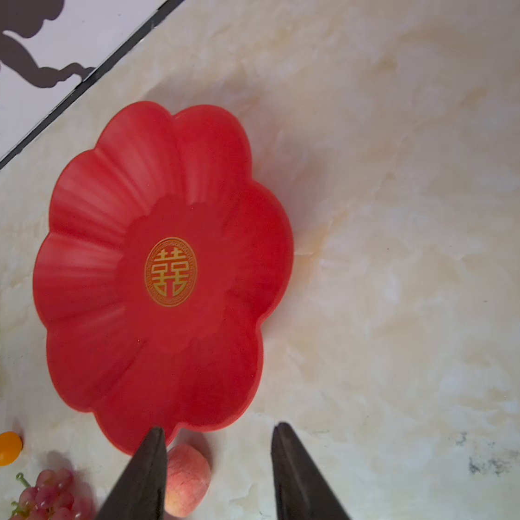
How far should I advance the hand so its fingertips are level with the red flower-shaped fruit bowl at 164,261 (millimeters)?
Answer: 200 mm
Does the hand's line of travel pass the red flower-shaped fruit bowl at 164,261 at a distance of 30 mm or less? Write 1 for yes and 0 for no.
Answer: 0
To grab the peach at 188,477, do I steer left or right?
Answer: left
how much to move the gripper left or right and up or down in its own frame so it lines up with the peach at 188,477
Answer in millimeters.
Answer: 20 mm left, 143 mm down
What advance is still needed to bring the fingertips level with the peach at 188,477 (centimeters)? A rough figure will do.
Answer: 8 cm
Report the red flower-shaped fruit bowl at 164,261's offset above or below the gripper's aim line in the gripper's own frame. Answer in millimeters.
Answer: 40 mm down
